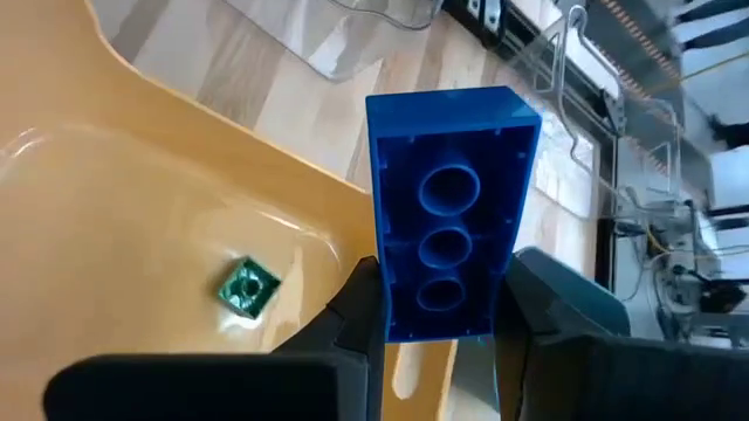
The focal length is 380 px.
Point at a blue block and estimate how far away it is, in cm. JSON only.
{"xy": [453, 138], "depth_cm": 7.3}
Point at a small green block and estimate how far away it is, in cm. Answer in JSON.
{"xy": [251, 285], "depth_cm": 26.4}
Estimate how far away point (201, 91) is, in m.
0.286
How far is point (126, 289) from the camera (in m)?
0.235
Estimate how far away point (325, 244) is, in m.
0.313
